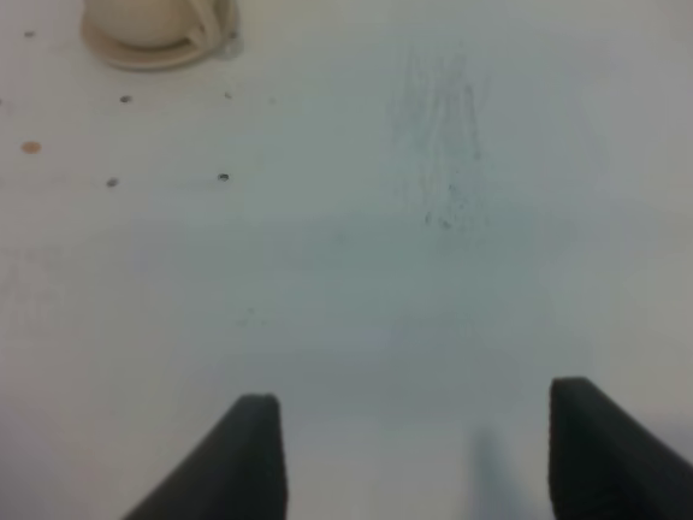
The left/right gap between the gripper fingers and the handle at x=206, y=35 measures 10.9 cm to the left.
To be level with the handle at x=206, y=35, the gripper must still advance 41.8 cm.
